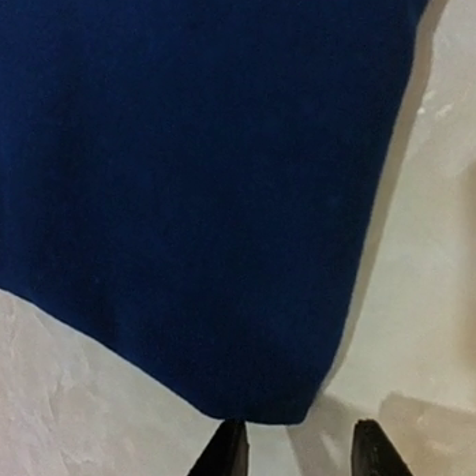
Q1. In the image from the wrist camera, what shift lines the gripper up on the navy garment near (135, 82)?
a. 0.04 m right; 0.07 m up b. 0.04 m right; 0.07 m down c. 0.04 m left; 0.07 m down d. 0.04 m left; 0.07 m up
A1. d.

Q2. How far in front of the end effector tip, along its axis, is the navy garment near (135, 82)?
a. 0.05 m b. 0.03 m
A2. a.

